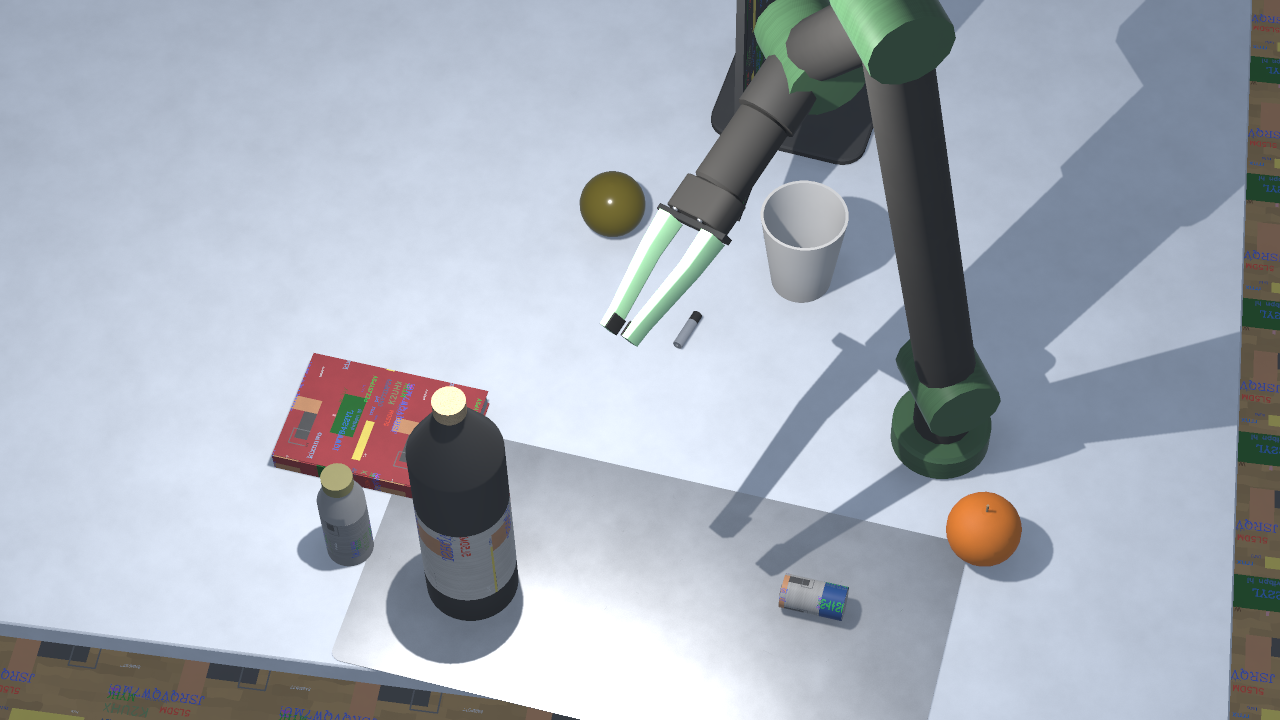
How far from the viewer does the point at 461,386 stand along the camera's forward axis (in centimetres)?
267.9

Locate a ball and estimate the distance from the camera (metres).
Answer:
(612, 204), 2.758 metres

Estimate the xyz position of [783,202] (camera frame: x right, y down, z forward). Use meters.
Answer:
(0.145, -0.159, 2.725)

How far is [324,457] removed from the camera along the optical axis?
263.4 cm

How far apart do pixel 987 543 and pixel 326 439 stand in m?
0.651

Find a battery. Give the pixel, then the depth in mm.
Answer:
[813,597], 2528 mm

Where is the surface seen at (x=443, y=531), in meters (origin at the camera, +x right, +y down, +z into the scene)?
(-0.177, 0.154, 2.423)

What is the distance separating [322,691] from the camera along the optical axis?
3.231 meters

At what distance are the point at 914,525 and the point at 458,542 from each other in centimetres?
46.3

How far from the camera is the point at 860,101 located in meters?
2.896

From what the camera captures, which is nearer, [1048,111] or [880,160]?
[880,160]

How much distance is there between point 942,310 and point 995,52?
24.22 inches

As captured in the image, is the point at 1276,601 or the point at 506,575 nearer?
the point at 506,575

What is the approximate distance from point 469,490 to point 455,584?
6.50 inches

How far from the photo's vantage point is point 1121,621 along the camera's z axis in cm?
254.4

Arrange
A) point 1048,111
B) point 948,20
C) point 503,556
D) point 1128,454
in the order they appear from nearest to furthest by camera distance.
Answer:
1. point 948,20
2. point 503,556
3. point 1128,454
4. point 1048,111

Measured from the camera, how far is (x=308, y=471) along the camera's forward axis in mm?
2644

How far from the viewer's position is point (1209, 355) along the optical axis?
2714mm

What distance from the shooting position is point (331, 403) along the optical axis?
8.759 feet
